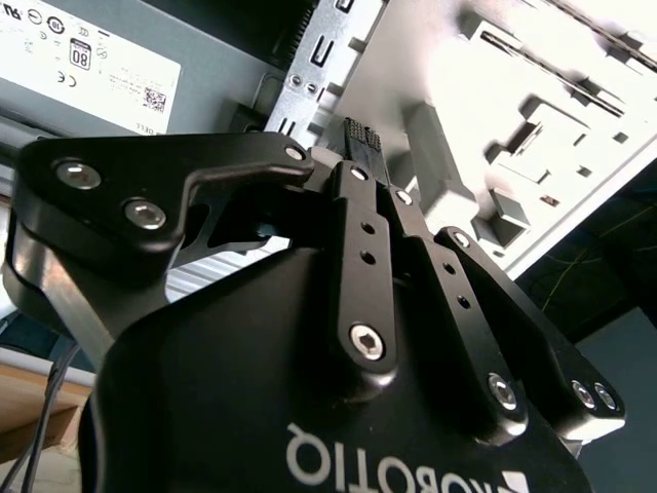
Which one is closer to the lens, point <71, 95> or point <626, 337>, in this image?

Point <71, 95>

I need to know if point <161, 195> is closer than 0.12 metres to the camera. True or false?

True

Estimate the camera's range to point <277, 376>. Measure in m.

0.066 metres

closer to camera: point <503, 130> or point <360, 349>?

Point <360, 349>

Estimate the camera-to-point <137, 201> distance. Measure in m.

0.077 metres

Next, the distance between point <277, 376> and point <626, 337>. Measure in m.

2.025 metres

